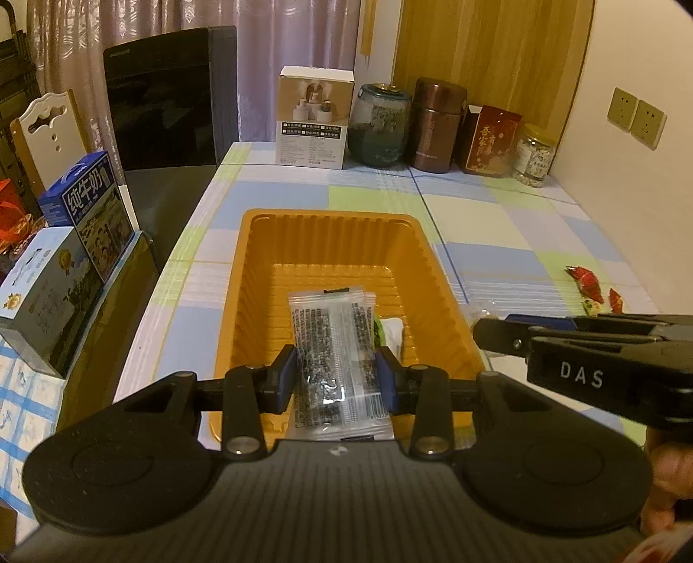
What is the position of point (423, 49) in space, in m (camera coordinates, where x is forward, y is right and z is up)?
(0.558, 0.186, 0.482)

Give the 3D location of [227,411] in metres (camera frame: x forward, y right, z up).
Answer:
(0.074, -0.028, -0.035)

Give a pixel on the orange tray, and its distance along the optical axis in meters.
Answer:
[256, 277], 0.339 meters

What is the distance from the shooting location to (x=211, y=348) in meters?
0.306

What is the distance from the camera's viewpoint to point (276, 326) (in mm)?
334

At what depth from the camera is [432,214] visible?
0.535m

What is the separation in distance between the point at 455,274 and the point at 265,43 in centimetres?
139.6

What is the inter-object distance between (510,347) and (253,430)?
138mm

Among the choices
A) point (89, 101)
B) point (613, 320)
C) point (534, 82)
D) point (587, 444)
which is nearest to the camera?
point (587, 444)

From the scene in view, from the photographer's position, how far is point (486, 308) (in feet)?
1.258

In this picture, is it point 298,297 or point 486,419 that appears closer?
point 486,419

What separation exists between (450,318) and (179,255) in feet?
1.129

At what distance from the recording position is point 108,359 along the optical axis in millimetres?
667

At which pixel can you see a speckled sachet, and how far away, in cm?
(334, 347), 15.2 cm

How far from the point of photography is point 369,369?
14.6 cm

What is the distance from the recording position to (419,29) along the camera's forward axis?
0.524m

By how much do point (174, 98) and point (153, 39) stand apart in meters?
0.177

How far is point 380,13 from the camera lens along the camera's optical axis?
26.45 inches

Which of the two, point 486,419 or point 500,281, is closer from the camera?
point 486,419
